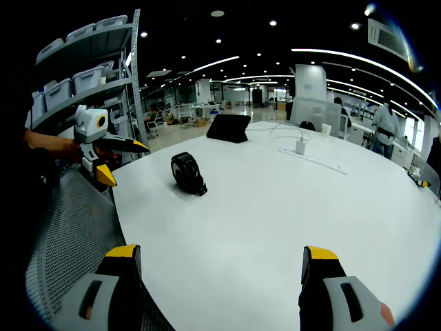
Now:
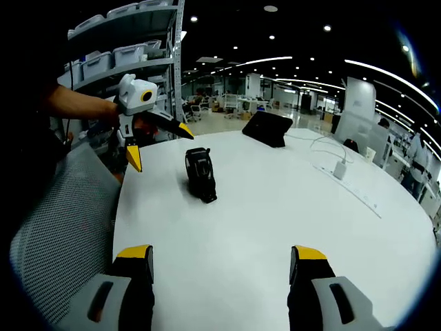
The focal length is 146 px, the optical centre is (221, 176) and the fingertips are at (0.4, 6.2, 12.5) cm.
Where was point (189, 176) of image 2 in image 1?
[177, 179]
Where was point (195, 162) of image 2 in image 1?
[183, 164]
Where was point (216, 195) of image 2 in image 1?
[206, 187]
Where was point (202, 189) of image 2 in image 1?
[194, 185]
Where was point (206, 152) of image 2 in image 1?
[189, 154]
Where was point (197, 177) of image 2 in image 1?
[187, 176]
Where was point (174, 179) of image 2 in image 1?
[162, 185]
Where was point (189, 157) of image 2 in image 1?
[177, 161]
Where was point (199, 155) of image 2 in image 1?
[185, 158]
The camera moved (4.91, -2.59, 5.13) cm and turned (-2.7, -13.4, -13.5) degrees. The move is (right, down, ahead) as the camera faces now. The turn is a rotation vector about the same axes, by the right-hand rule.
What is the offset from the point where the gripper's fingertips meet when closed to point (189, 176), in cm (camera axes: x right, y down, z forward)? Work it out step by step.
Match in image 1: (177, 179)
Lens distortion: small
With the camera's turn undone = (177, 179) rotated by (2.7, 13.4, 13.5) degrees = (213, 166)
Parallax in x = 213 - 189 = 24 px
Pixels from centre = 213 - 221 = -8 px
Depth = (focal length · move right - pixels from centre · move ahead) / parallax = (146 · 4.91 - (-8) · 5.13) / 24 = (716.86 - (-41.04)) / 24 = 757.9 / 24 = 31.6 cm
Right of the camera ≈ -7.0 cm
Down from the camera ≈ 0.2 cm
From the fingertips = (right, down, depth) - fingertips = (-7.0, 0.2, 31.6) - (0.4, 6.2, 12.5) = (-7.4, -6.0, 19.1) cm
Between the fingers? no
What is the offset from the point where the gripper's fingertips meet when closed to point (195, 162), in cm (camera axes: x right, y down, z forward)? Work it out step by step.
Match in image 1: (183, 164)
Lens distortion: small
With the camera's turn undone = (183, 164) rotated by (2.7, 13.4, 13.5) degrees = (222, 153)
Parallax in x = 222 - 195 = 27 px
Pixels from centre = 222 - 221 = 1 px
Depth = (focal length · move right - pixels from centre · move ahead) / parallax = (146 · 4.91 - 1 · 5.13) / 27 = (716.86 - 5.13) / 27 = 711.73 / 27 = 26.4 cm
Right of the camera = (x - centre x) · depth / focal length = (195 - 221) · 26.4 / 146 = -4.7 cm
Down from the camera = (y - centre y) · depth / focal length = (162 - 176) · 26.4 / 146 = -2.5 cm
From the fingertips = (right, down, depth) - fingertips = (-4.7, -2.5, 26.4) - (0.4, 6.2, 12.5) = (-5.1, -8.7, 13.9) cm
Between the fingers? no
